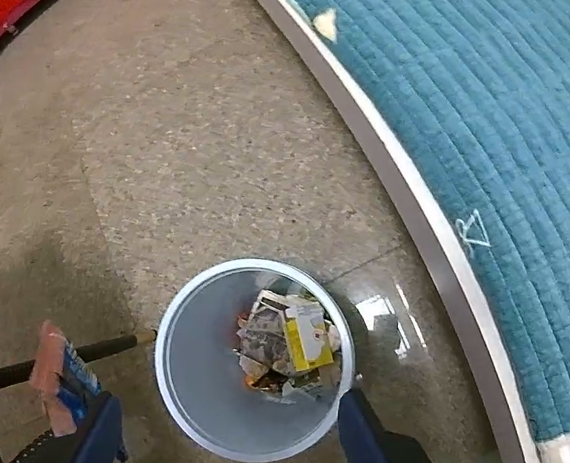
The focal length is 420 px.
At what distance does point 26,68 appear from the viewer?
1.090 m

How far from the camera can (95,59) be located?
3.309ft

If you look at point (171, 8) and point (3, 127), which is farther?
point (3, 127)

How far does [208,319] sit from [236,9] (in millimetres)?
737

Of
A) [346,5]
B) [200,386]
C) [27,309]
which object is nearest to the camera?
[346,5]

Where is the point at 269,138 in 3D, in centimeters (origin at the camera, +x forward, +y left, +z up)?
(82.9, 2.7, 18.4)

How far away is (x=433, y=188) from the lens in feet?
1.055

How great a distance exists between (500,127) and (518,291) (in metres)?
0.126

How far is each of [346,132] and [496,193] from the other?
53.0 centimetres

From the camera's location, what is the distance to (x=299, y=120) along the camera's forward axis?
0.821 meters

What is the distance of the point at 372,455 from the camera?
86 millimetres

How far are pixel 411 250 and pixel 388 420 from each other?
11.75 inches

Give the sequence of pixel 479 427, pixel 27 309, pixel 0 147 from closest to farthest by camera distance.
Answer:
pixel 479 427, pixel 27 309, pixel 0 147

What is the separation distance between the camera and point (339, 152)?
788 millimetres

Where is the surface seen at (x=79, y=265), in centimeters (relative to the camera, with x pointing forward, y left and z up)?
(88.2, 46.4, -6.8)

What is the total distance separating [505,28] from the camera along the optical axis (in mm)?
314

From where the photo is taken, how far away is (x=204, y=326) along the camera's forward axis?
60.6 cm

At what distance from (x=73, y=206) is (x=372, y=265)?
68.9cm

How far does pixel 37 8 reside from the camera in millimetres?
1148

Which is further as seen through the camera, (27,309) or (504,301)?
(27,309)

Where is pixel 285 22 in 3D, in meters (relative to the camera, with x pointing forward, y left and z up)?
(0.469, -0.007, 0.254)

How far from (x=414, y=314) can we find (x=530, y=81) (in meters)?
0.481

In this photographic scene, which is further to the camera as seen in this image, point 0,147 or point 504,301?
point 0,147
